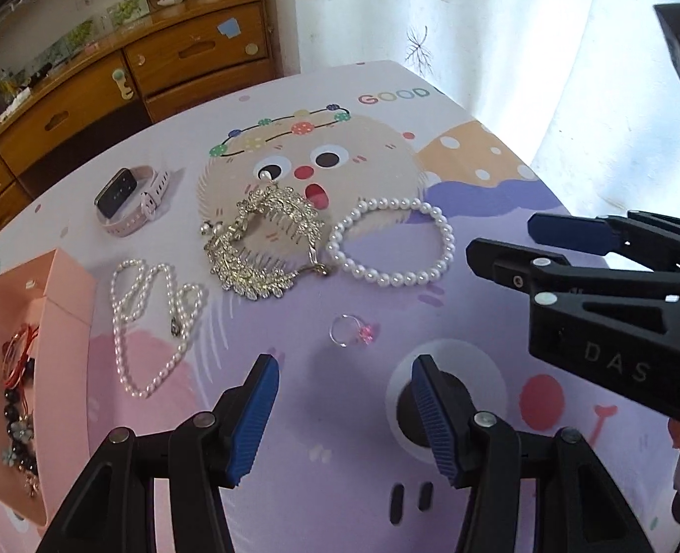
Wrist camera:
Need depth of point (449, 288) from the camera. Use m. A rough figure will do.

0.17 meters

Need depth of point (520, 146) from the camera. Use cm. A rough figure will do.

23 centimeters

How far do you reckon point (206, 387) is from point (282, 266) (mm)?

83 millimeters

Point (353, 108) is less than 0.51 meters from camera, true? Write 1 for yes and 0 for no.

1

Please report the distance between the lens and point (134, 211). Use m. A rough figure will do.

0.19 meters

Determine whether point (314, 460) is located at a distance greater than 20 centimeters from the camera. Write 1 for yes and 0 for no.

0

